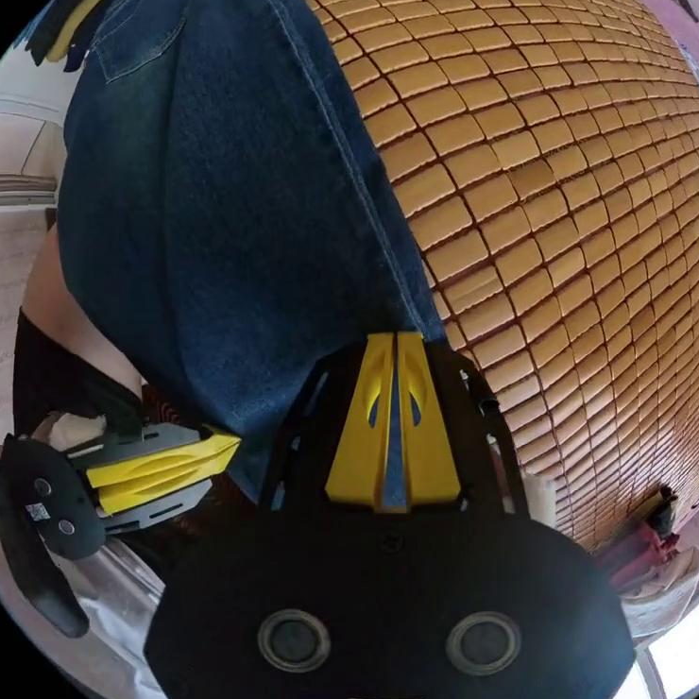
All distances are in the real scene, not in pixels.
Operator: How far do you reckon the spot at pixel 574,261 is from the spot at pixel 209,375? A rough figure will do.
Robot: about 30 cm
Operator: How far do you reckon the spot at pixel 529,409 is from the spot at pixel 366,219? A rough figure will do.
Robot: about 19 cm
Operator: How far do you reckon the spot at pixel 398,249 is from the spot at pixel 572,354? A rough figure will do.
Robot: about 16 cm
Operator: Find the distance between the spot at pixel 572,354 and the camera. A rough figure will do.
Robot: about 16 cm
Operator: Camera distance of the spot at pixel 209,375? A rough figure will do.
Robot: about 21 cm
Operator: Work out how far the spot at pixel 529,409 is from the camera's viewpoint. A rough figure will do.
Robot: about 18 cm
